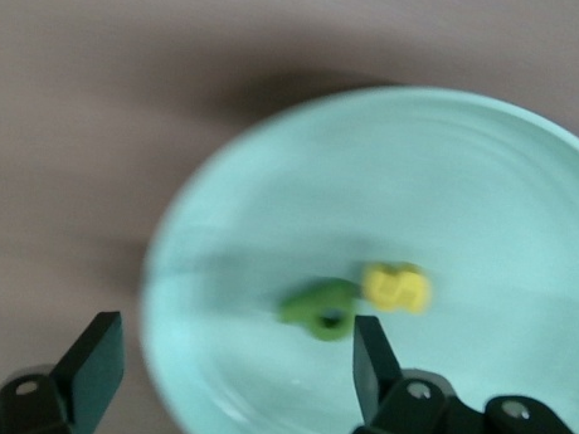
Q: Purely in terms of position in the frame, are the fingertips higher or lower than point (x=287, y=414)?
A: higher
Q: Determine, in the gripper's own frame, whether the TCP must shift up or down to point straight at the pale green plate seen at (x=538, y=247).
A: up
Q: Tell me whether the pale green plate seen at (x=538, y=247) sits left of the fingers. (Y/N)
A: N
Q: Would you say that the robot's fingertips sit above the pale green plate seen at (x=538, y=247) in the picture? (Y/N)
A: N
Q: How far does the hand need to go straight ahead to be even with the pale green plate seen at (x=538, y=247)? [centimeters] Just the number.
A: 3.2
